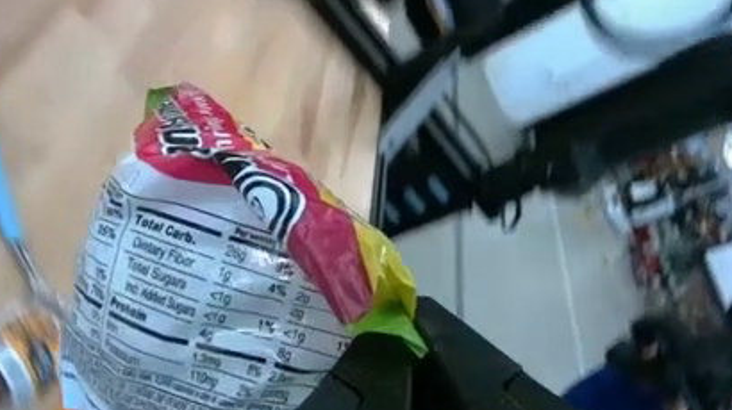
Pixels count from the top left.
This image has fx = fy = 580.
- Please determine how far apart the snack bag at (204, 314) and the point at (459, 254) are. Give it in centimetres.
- approx. 264.7 centimetres
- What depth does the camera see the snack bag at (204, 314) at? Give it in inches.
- approx. 4.4 inches
